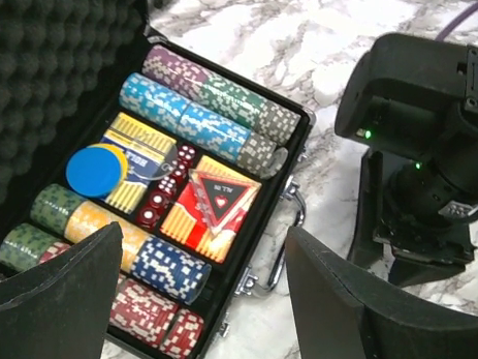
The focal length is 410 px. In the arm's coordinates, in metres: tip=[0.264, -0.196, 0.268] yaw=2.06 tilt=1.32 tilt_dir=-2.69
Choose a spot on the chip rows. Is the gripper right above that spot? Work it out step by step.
Chip rows: at (197, 119)
Spot straight below the gripper: (179, 315)
Error right in the picture ≈ 0.011 m
Error up in the picture ≈ 0.187 m
Picture right, in the arm's axes = (cos(yaw), sin(yaw)) = (cos(2.06), sin(2.06)) = (-0.470, 0.883)
Picture up, in the arm's axes = (-sin(yaw), cos(yaw)) = (-0.883, -0.470)
Move = error right · picture right + error up · picture up = 0.011 · (-0.470, 0.883) + 0.187 · (-0.883, -0.470) = (-0.170, -0.078) m
Target = tip + move = (0.264, -0.196) + (-0.170, -0.078) = (0.094, -0.274) m
Length of the move = √((-0.170)² + (-0.078)²) = 0.187 m
Lined up (within 0.02 m)? 0.187 ≥ 0.02, so no
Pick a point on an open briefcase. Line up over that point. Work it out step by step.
Open briefcase: at (0, 67)
Spot straight below the gripper: (179, 315)
Error right in the picture ≈ -0.137 m
Error up in the picture ≈ 0.150 m
Picture right, in the arm's axes = (cos(yaw), sin(yaw)) = (cos(2.06), sin(2.06)) = (-0.470, 0.883)
Picture up, in the arm's axes = (-sin(yaw), cos(yaw)) = (-0.883, -0.470)
Move = error right · picture right + error up · picture up = -0.137 · (-0.470, 0.883) + 0.150 · (-0.883, -0.470) = (-0.068, -0.191) m
Target = tip + move = (0.264, -0.196) + (-0.068, -0.191) = (0.196, -0.387) m
Length of the move = √((-0.068)² + (-0.191)²) = 0.203 m
Lined up before moving (within 0.02 m)? 0.203 ≥ 0.02, so no
